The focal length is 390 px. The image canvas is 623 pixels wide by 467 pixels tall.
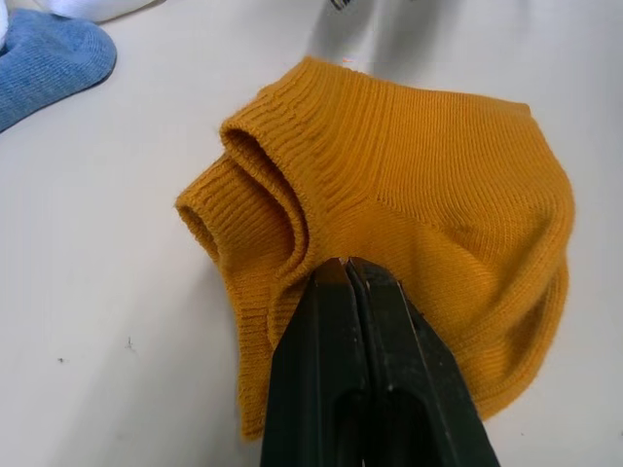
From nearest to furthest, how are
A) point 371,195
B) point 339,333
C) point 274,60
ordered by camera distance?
point 339,333 → point 371,195 → point 274,60

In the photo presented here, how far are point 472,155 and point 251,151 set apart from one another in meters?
0.067

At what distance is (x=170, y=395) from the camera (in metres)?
0.090

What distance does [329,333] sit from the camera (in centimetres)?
6.4

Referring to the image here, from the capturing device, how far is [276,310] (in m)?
0.086

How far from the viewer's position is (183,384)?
3.56 inches

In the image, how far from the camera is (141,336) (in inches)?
3.86

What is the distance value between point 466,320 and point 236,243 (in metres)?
0.052

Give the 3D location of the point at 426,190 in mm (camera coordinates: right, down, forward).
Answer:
(32, -12, 107)

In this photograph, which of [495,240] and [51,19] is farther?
[51,19]

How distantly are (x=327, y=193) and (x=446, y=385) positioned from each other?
54 mm

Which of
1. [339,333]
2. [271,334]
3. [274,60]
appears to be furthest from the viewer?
[274,60]

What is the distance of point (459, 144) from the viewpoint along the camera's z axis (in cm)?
11.5

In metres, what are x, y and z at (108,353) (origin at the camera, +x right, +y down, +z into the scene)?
(-0.051, 0.031, 0.096)

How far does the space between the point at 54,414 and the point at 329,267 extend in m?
0.073

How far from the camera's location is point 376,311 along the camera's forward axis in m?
0.069

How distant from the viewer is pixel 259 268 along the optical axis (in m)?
0.091

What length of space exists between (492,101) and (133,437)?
0.463ft

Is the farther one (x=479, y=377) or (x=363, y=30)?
(x=363, y=30)

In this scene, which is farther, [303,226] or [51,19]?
[51,19]

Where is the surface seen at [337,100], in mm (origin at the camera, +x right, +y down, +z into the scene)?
(7, -38, 111)

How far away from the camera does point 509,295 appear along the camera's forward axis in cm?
8.2

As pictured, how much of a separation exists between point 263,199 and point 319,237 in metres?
0.016
